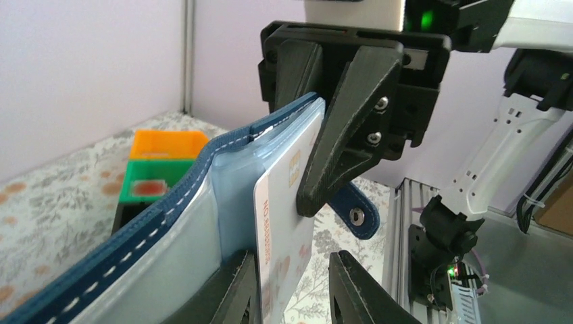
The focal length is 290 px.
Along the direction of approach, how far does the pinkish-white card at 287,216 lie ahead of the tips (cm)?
1.8
